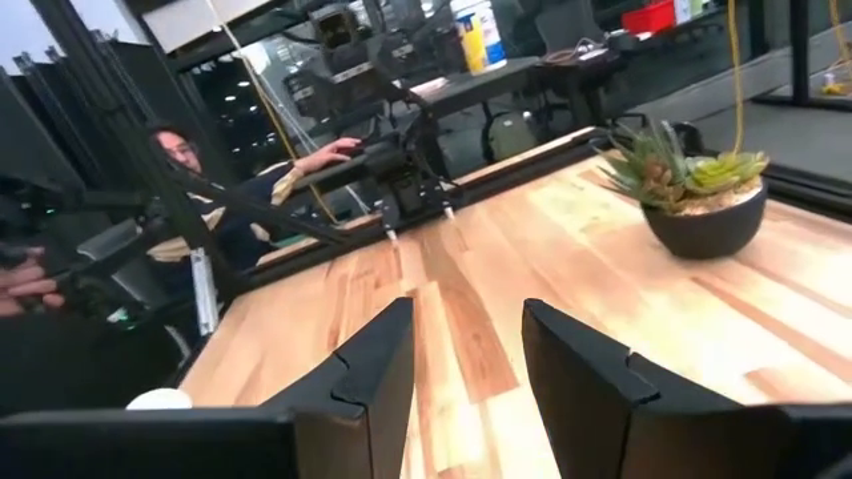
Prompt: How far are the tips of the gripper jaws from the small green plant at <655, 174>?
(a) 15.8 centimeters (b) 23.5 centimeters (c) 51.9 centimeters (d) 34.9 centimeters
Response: (d)

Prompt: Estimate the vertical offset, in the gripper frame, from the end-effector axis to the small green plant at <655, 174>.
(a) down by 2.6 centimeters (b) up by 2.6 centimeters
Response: (a)

